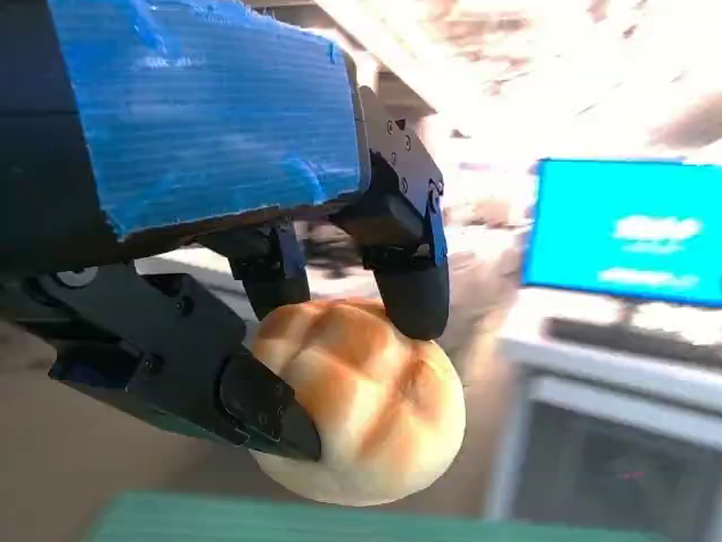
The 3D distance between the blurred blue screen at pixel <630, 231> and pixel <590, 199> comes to 125mm.
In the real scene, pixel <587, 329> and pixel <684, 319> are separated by 340mm, point to point.
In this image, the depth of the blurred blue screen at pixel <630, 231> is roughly 1120mm.
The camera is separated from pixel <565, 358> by 1029mm.
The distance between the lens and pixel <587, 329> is 1190mm.
